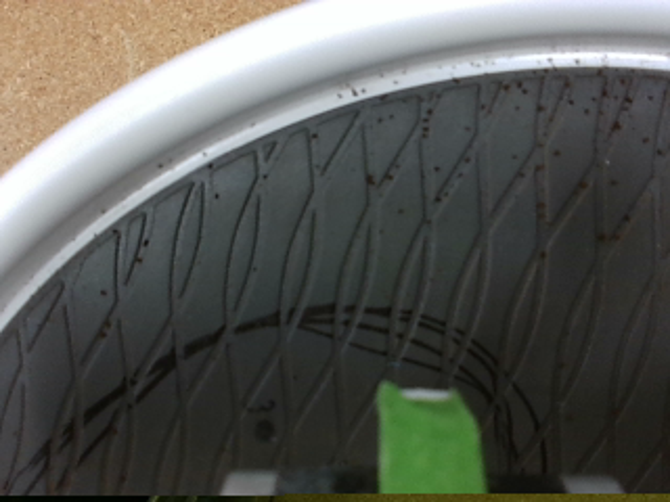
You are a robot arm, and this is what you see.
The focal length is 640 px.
what is distance of the surface at 503,210 to the camera
a: 110 mm b: 66 mm
=> a
Is the surface at 101,304 out past 170 mm from the camera?
a: Yes b: No
=> b
Roughly how far is the surface at 482,300 from the surface at 38,429 in the actual scene?
a: 85 mm b: 154 mm
=> a
Measure how far the surface at 384,270 and the surface at 503,210 are from each other.
a: 11 mm b: 93 mm c: 46 mm d: 23 mm
=> d
